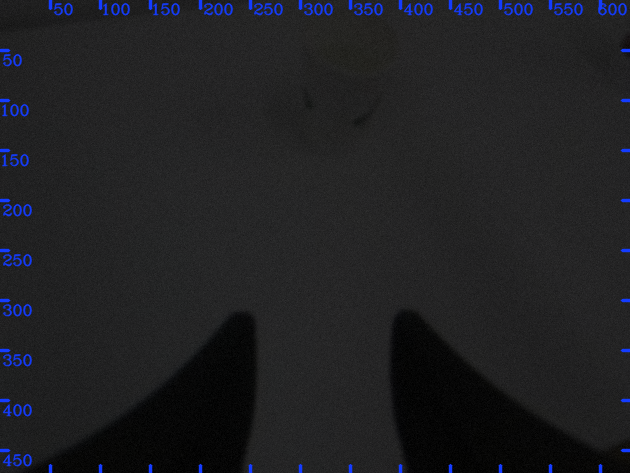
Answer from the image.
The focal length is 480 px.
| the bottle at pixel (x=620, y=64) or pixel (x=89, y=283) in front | pixel (x=89, y=283) |
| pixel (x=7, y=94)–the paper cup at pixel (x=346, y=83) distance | 346 mm |
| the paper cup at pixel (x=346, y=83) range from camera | 389 mm |
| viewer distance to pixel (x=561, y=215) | 464 mm |
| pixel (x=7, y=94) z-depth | 486 mm |
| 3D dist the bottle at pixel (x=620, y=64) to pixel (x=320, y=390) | 521 mm |
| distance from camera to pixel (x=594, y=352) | 391 mm |
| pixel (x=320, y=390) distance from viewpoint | 354 mm |
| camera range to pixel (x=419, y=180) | 472 mm |
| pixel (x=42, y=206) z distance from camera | 419 mm |
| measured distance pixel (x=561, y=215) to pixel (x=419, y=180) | 137 mm |
